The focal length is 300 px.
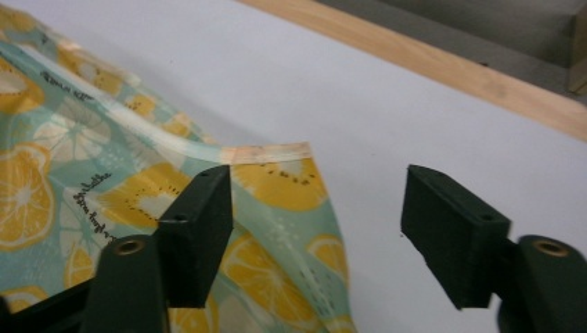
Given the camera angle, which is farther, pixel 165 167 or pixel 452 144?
pixel 452 144

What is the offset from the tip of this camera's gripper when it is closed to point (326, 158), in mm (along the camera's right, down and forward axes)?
(19, -13, 142)

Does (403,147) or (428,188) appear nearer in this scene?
(428,188)

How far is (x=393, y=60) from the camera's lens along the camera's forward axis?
1.119ft

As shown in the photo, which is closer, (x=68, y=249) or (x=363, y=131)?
(x=68, y=249)

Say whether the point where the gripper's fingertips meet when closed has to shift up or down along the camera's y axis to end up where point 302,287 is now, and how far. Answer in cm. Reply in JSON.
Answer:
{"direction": "down", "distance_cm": 6.8}

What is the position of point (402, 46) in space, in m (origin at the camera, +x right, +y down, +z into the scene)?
(0.133, -0.146, 0.365)

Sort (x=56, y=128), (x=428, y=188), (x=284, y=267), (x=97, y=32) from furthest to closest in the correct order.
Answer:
(x=97, y=32), (x=56, y=128), (x=284, y=267), (x=428, y=188)

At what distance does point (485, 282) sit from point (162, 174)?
20.7 centimetres

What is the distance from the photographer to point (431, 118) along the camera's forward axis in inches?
11.27

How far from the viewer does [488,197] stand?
0.247 metres

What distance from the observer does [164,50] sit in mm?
305

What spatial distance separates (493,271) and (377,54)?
316 mm

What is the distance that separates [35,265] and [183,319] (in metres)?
0.107

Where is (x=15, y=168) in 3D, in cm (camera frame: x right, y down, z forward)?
(-20.3, 0.2, 21.9)

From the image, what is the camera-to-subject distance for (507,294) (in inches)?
2.58

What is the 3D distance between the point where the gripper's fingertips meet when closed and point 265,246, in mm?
96

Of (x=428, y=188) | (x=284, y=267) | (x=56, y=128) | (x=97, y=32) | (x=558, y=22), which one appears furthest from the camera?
(x=558, y=22)

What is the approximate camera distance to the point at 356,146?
263 millimetres

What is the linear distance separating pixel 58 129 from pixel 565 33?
1.943m

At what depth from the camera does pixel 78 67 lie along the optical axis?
0.884 feet

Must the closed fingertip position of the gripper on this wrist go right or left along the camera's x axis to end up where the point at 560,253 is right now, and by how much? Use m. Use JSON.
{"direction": "right", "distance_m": 0.046}

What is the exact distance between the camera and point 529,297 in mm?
54

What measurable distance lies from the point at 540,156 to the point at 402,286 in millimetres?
189

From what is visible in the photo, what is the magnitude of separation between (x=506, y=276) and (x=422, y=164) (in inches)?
8.05

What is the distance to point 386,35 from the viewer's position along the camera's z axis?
0.378m

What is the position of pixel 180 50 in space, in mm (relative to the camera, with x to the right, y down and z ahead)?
(-115, -118, 307)
